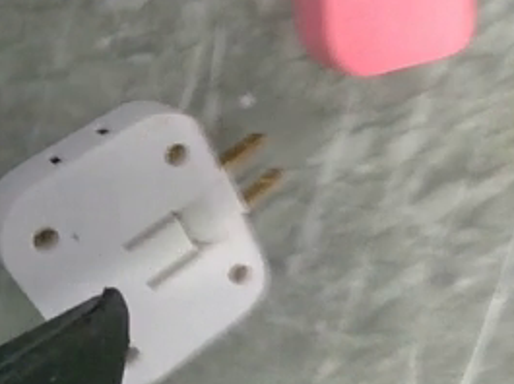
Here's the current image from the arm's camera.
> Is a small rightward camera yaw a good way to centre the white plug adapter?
no
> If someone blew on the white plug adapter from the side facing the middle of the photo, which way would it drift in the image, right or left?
left
